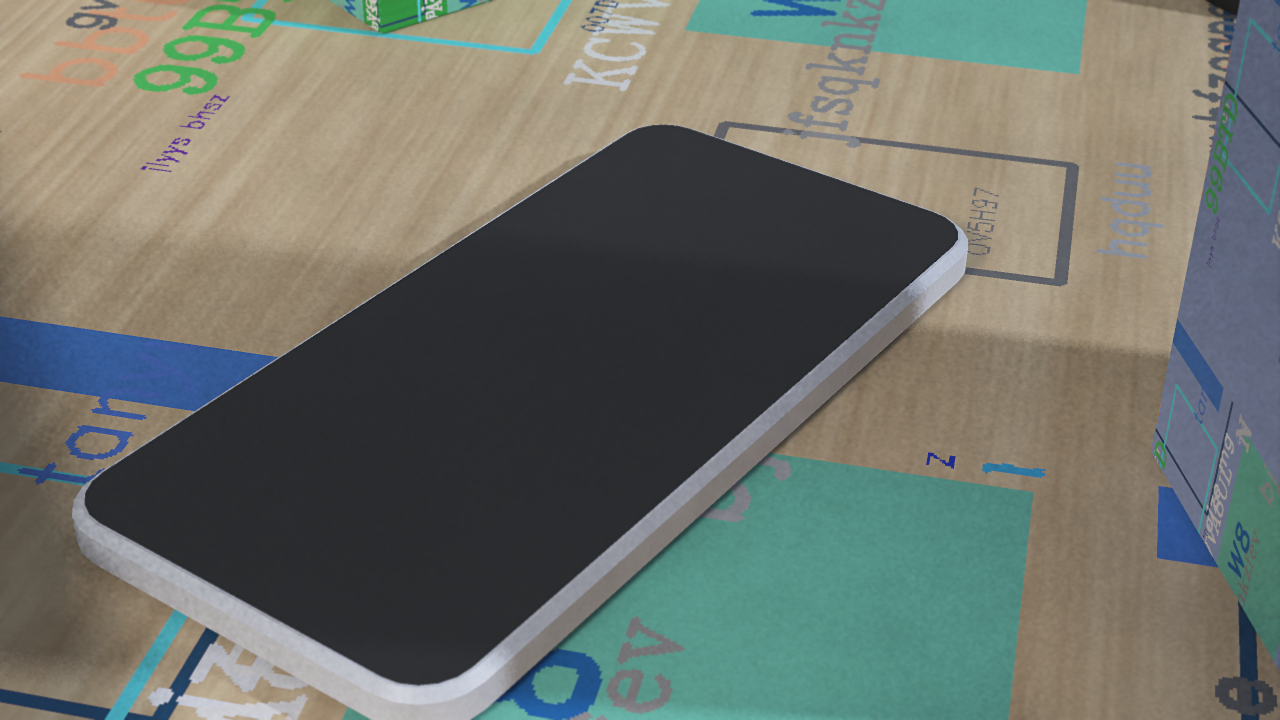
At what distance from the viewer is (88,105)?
1.369ft

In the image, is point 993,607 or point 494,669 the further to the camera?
point 993,607

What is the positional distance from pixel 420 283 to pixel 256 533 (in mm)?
70

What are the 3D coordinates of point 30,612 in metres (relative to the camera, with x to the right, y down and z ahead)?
(-0.088, 0.036, 0.287)

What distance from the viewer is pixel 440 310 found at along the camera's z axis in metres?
0.339

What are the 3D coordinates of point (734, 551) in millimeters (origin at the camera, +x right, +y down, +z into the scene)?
(14, 29, 301)

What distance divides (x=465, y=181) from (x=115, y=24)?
10.9 centimetres

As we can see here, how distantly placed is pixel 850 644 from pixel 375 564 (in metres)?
0.068

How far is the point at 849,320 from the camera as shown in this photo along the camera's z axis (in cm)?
33.9

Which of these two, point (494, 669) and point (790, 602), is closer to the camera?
point (494, 669)

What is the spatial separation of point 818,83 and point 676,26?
0.134 ft

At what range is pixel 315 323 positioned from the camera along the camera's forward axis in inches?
13.80

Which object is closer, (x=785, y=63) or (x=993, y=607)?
(x=993, y=607)

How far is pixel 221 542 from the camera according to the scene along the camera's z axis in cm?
28.8

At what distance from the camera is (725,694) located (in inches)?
10.85

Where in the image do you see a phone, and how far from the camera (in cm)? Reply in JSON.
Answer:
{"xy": [517, 420], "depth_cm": 31.4}

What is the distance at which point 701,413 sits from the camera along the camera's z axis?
31.6 centimetres

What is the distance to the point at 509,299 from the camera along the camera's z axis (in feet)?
1.124
